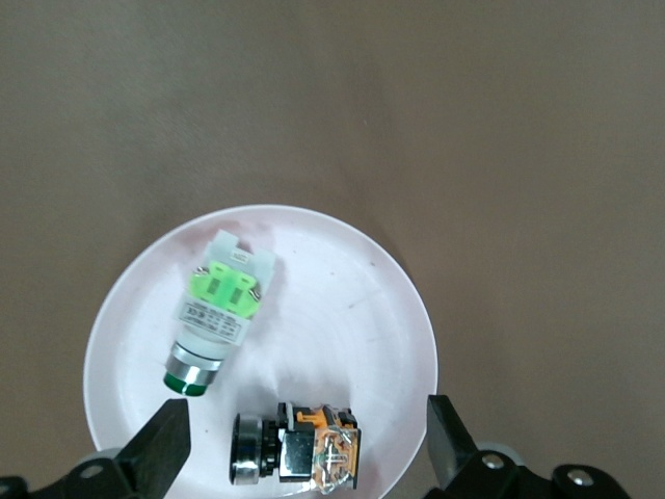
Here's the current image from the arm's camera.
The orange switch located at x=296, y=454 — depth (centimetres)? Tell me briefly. The range from the camera to the orange switch located at x=296, y=454 is 20.5 cm.
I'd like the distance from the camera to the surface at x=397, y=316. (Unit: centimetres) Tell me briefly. Seen from the camera, the surface at x=397, y=316 lies at a depth of 23.4 cm.
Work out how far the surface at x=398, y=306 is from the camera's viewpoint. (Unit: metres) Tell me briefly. From the viewpoint of this photo, the surface at x=398, y=306 is 0.232 m away.
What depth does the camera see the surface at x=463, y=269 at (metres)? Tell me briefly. The depth of the surface at x=463, y=269 is 0.241 m.
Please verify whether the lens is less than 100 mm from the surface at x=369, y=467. No.
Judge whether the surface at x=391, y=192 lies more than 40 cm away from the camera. No.
